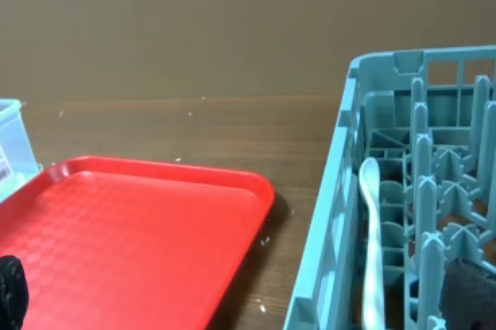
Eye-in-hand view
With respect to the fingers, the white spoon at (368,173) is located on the right.
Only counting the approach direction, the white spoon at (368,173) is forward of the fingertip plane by 9.0 inches.
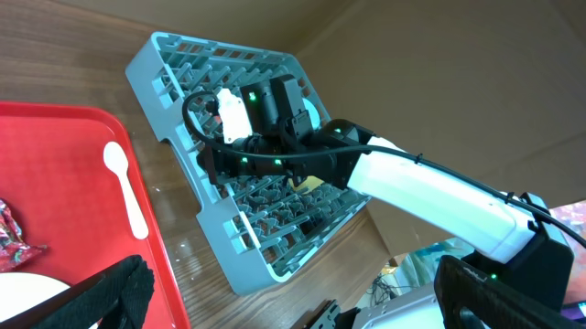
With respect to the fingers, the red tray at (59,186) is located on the left.
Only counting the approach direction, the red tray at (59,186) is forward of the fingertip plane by 10.7 inches.
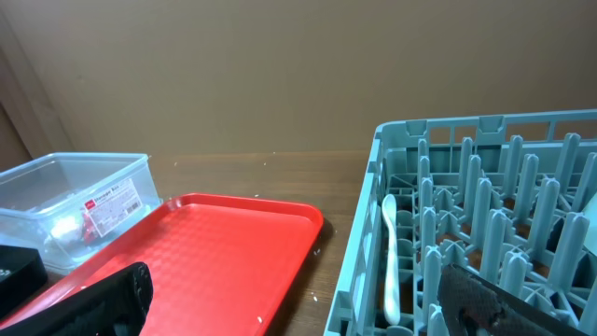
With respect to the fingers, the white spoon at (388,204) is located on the right.
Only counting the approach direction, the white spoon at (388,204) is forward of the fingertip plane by 9.0 inches.
